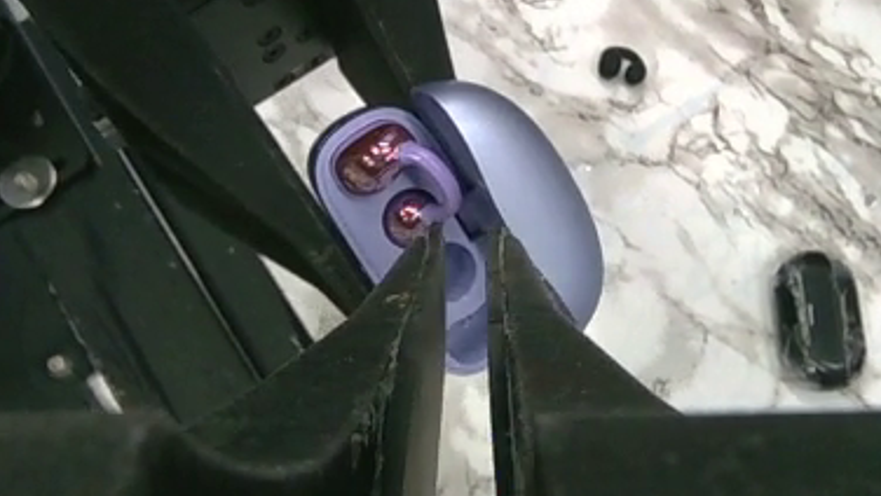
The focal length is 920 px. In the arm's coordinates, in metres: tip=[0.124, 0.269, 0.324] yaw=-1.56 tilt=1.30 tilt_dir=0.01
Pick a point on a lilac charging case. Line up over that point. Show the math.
Lilac charging case: pixel (493, 146)
Where the gripper would land: (496, 452)
Gap right in the picture: about 0.004 m
Gap up in the picture: about 0.028 m
Picture right, in the arm's axes = (cos(yaw), sin(yaw)) = (cos(-1.56), sin(-1.56)) = (0.011, -1.000)
Picture up, in the arm's axes = (-sin(yaw), cos(yaw)) = (1.000, 0.011)
Move = gap right * picture right + gap up * picture up = 0.004 * (0.011, -1.000) + 0.028 * (1.000, 0.011) = (0.028, -0.004) m
Goal = tip + move = (0.124, 0.269) + (0.028, -0.004) = (0.152, 0.265) m
Distance to move = sqrt(0.028^2 + (-0.004)^2) = 0.028 m
Lined up before moving (within 0.02 m)? 0.028 >= 0.02, so no
